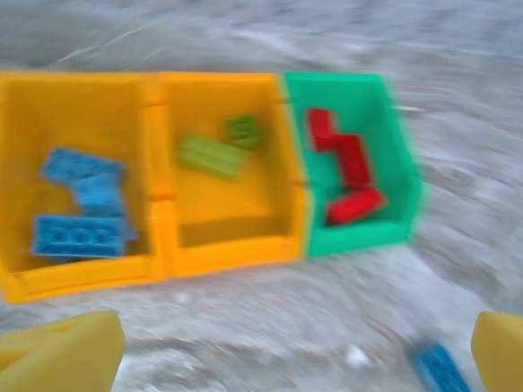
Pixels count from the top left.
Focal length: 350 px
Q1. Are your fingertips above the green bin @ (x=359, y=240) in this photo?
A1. No.

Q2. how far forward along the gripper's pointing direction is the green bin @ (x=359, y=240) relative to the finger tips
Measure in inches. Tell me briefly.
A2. 9 in more.

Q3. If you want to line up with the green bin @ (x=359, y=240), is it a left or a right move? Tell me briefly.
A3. Right, judging by the image.

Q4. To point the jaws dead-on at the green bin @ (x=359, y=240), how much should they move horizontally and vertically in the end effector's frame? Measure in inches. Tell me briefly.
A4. Shift 3 in right and 5 in down.

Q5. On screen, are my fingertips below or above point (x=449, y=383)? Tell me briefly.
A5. In the shot, the fingertips are above point (x=449, y=383).

